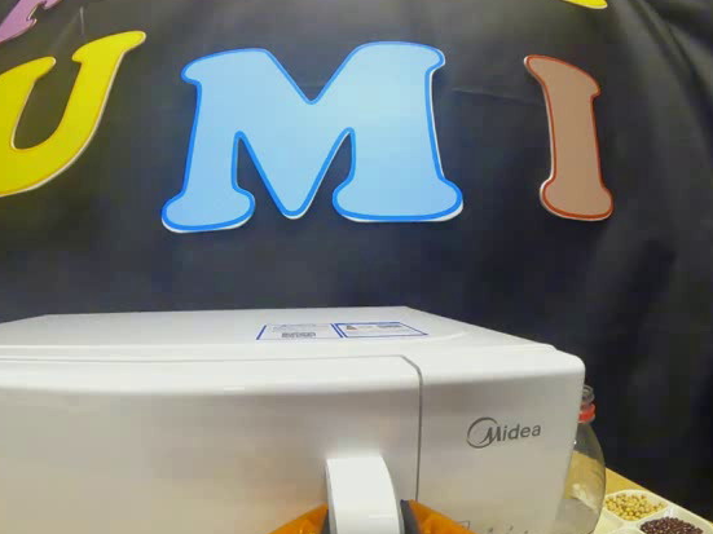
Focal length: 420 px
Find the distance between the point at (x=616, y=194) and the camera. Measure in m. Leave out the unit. 0.530
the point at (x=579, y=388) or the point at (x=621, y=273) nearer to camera point at (x=579, y=388)
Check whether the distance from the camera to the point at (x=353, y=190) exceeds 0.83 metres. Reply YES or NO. NO.
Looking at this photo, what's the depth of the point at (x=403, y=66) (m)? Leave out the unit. 0.500
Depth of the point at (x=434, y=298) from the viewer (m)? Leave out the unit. 0.478
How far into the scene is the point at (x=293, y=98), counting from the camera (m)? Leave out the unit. 0.481
